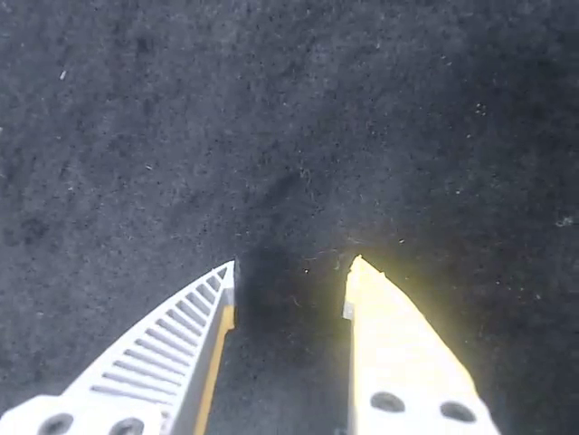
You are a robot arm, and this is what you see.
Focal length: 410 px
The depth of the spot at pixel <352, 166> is 13.1 cm.
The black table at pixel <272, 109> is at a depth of 13.1 cm.
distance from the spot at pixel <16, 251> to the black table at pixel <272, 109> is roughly 9.5 cm
